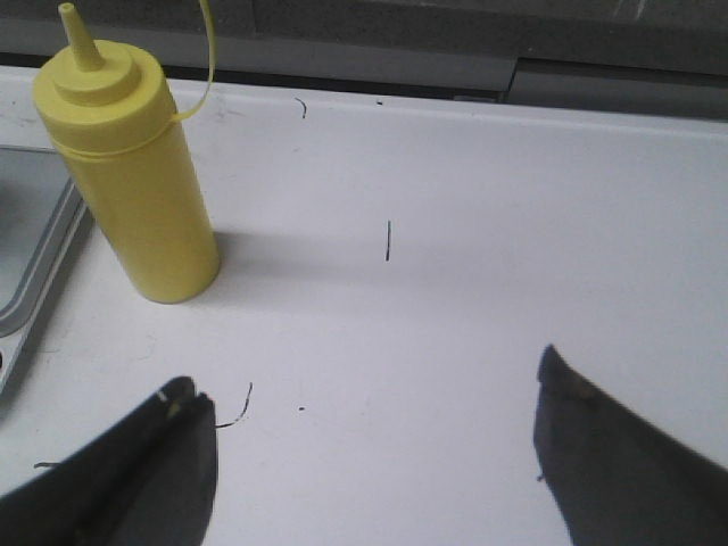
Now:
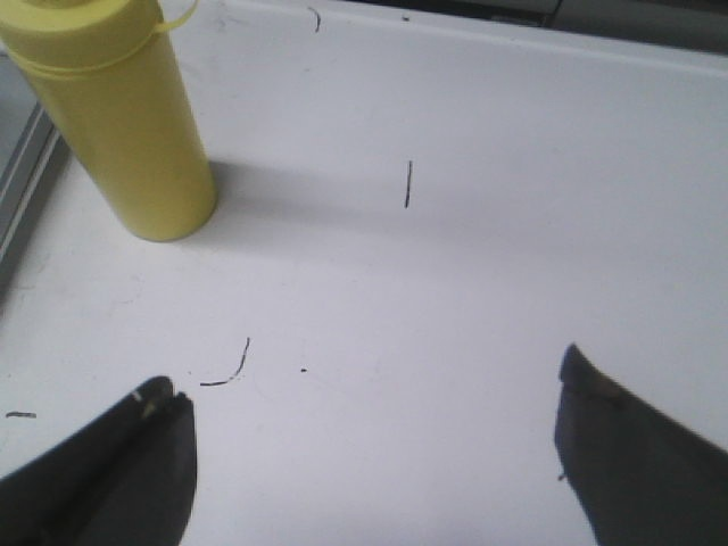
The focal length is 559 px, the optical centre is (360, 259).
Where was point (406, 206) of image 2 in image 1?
[387, 259]
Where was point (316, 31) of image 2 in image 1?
[303, 117]
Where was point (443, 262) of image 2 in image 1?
[424, 306]
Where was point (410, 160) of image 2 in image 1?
[388, 221]
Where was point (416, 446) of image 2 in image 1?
[410, 473]
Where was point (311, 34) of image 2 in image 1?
[299, 120]
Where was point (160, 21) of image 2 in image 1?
[175, 112]
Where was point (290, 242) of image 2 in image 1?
[287, 297]
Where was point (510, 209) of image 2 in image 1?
[481, 258]
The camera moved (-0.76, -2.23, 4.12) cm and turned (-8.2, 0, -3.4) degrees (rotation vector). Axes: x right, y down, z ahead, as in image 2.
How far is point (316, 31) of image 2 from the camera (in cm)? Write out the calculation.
In image 1: (303, 117)
Lens distortion: small
With the camera's turn undone = (303, 117) rotated by (8.2, 0, 3.4) degrees = (312, 25)
Disparity in y = 25 − 31 = -6 px, too small to triangulate
Depth by eye ≈ 43.3 cm
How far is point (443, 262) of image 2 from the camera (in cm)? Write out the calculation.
In image 1: (424, 306)
Lens distortion: small
With the camera's turn undone = (424, 306) rotated by (8.2, 0, 3.4) degrees = (423, 230)
Disparity in y = 230 − 262 = -32 px
Pixels from centre = 230 − 259 = -29 px
Depth = (focal length × move down − pixels from centre × move ahead) ÷ disparity = (559 × (-2.23) − (-29) × 4.12) ÷ (-32) = (-1246.57 − (-119.48)) ÷ (-32) = -1127.09 ÷ (-32) = 35.2 cm
